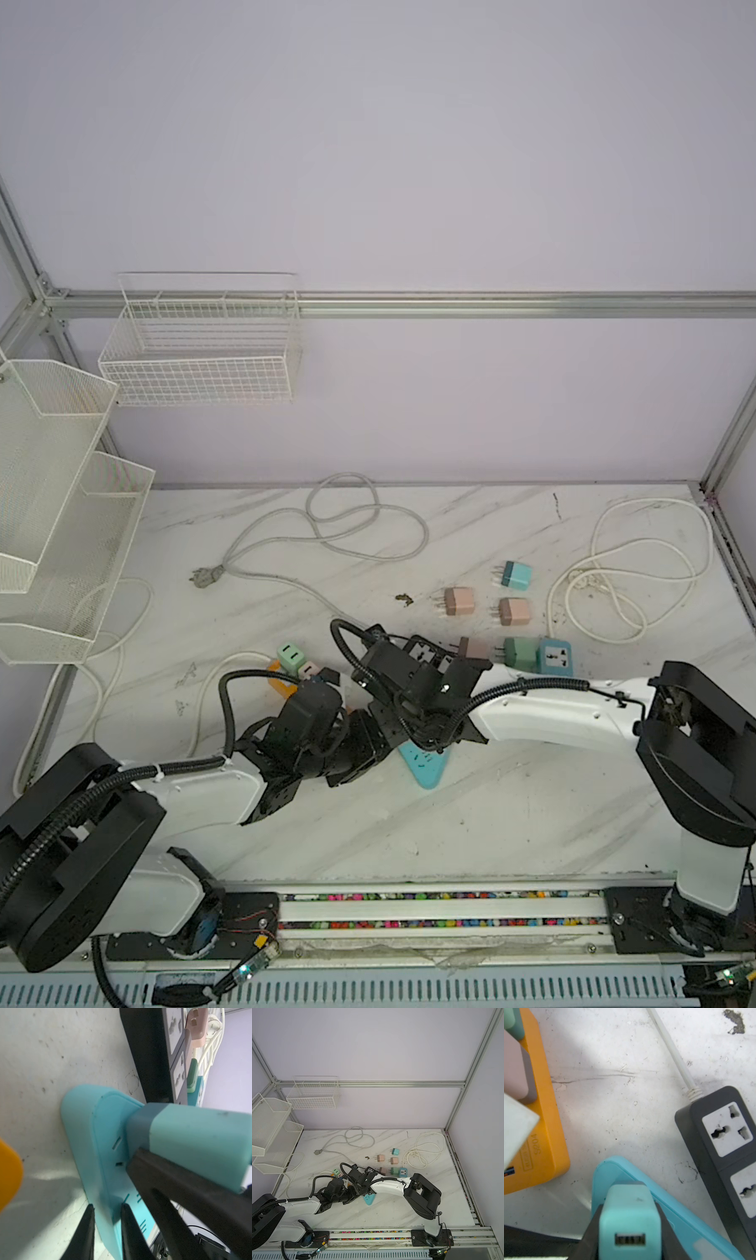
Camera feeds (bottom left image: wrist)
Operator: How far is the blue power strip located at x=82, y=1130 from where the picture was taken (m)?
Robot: 0.070 m
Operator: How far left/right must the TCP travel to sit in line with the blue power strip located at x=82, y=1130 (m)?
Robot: left 0.012 m
